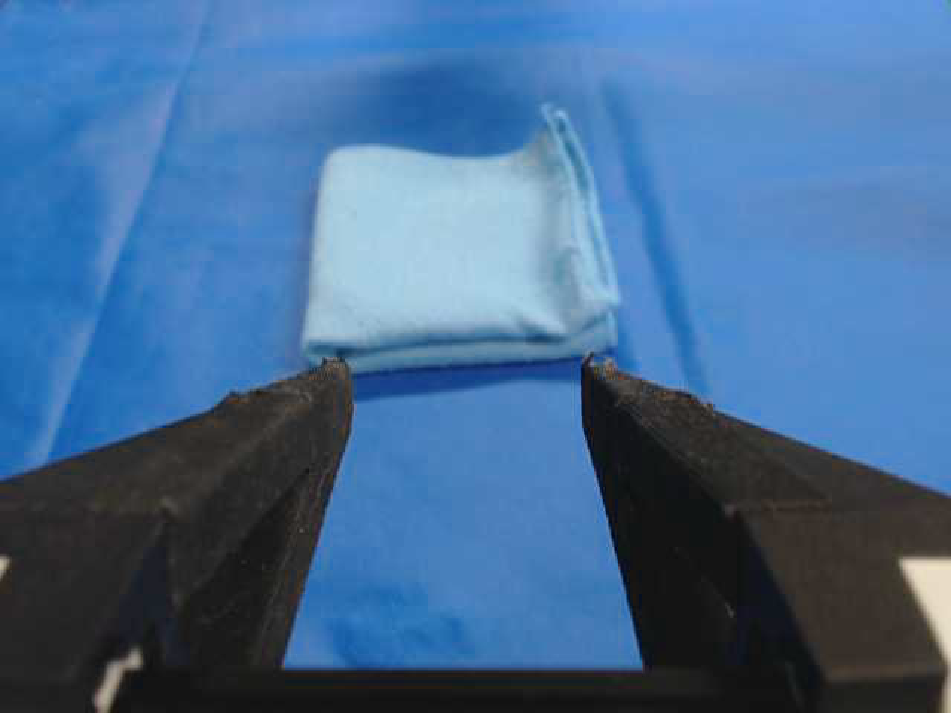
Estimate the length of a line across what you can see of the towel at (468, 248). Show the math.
Real size ≈ 14.5 cm
Edges: (311, 280), (601, 222)
Size in pixels = √((601 − 311)² + (280 − 222)²) = 296 px
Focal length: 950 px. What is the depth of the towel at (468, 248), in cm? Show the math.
Distance from the camera = focal length × real size ÷ size in pixels = 950 × 14.5 ÷ 296 = 46.5 cm
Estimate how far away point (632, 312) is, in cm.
43.3
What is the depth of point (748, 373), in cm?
40.2
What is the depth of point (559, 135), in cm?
50.8
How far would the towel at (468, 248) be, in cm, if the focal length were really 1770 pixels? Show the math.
Distance from the camera = focal length × real size ÷ size in pixels = 1770 × 14.5 ÷ 296 = 86.7 cm
